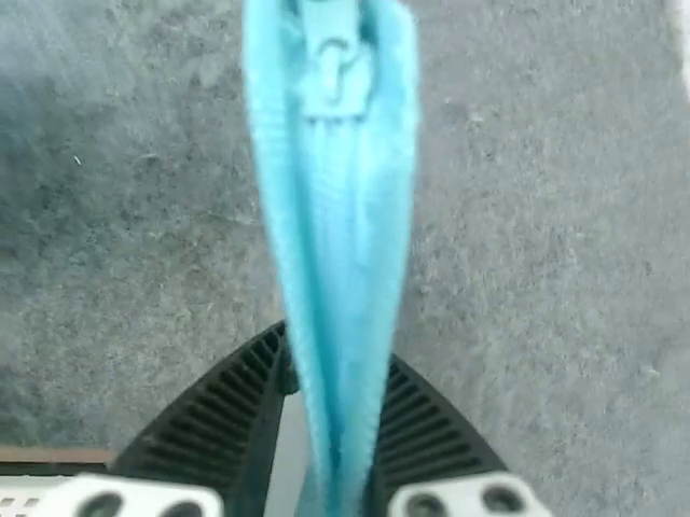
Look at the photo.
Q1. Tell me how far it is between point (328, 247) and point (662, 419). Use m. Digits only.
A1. 0.43

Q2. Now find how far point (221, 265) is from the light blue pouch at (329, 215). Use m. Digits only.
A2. 0.20

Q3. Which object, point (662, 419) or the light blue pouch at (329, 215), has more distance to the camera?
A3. point (662, 419)

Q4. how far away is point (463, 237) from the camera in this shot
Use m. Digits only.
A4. 0.34

